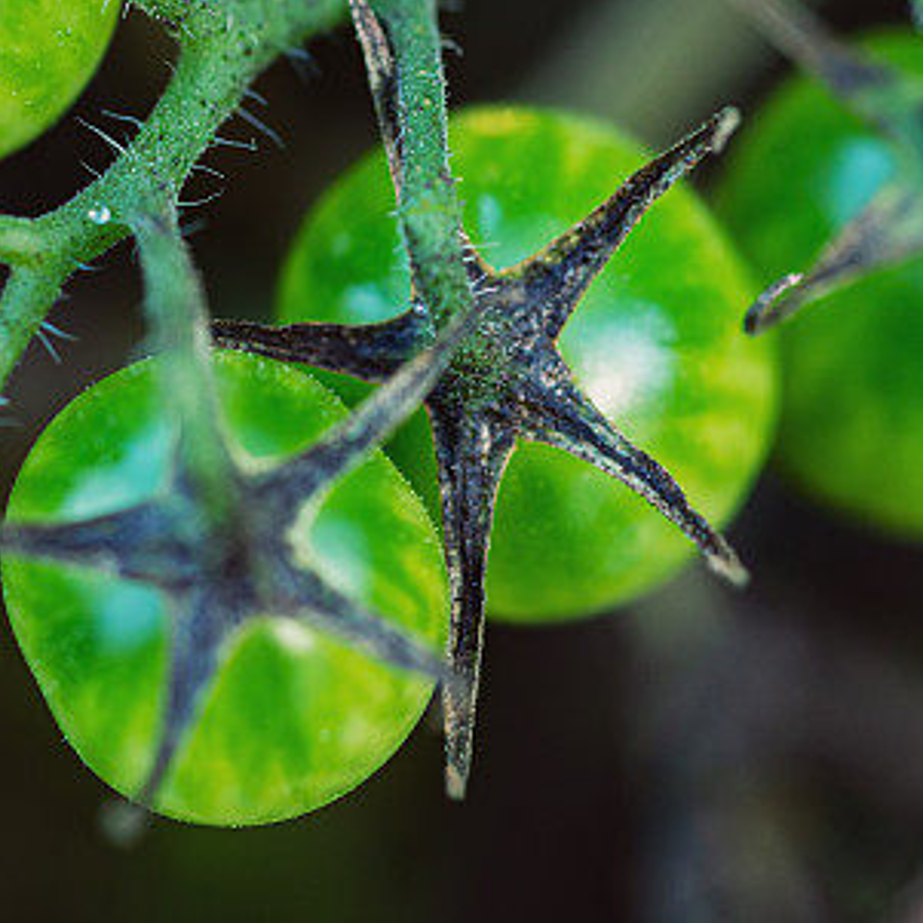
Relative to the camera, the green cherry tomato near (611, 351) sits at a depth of 129 millimetres.
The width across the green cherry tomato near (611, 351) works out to 19 millimetres.
